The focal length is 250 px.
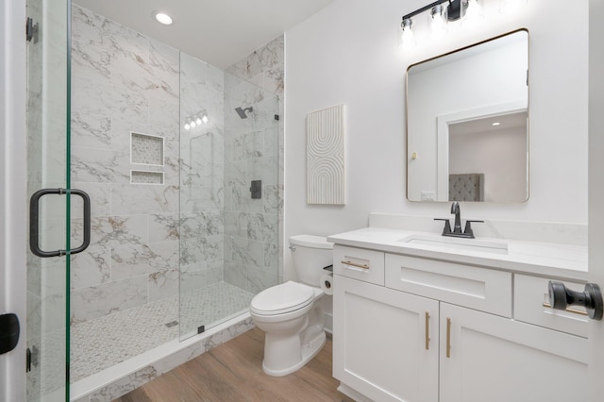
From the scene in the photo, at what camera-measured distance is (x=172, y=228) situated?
2.58 m

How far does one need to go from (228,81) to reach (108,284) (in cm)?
226

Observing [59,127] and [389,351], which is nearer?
[59,127]

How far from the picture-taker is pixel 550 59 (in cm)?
121

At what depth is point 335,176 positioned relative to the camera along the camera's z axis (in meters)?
2.00

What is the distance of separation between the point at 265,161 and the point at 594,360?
89.6 inches

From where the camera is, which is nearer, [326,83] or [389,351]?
[389,351]

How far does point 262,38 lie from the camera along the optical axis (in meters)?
2.46

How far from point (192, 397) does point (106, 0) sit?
2.91 m

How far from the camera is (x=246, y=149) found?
2408mm

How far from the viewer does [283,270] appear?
8.00 feet

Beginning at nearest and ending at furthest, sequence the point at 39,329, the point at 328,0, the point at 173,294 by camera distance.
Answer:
the point at 39,329, the point at 328,0, the point at 173,294

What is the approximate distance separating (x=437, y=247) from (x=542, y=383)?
53 cm

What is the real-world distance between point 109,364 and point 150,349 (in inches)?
8.8

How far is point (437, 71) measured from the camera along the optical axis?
1534mm

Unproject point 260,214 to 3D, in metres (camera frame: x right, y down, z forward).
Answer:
(-0.41, 0.13, 2.46)

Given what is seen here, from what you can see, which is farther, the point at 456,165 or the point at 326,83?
the point at 326,83

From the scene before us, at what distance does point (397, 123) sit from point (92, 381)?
2.38 meters

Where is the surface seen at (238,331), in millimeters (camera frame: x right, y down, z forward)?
(-521, 1069, 2043)

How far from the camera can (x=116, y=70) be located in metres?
2.24

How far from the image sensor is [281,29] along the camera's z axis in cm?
234

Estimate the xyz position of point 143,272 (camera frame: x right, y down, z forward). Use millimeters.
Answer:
(-1511, 681, 2387)

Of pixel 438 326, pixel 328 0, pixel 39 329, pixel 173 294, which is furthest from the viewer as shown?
pixel 173 294
